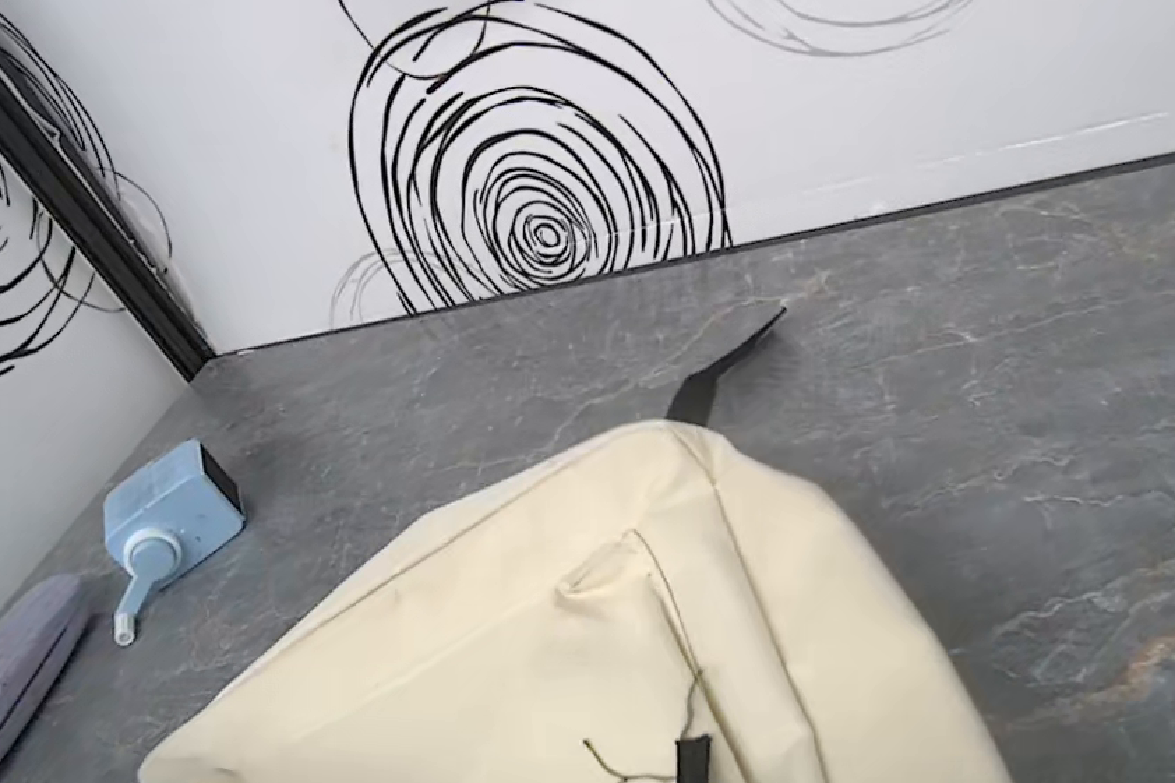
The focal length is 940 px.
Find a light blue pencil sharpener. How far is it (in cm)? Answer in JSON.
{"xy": [176, 511], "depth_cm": 62.6}
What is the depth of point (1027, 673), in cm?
33.3
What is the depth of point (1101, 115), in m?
0.528
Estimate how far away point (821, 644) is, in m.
0.303
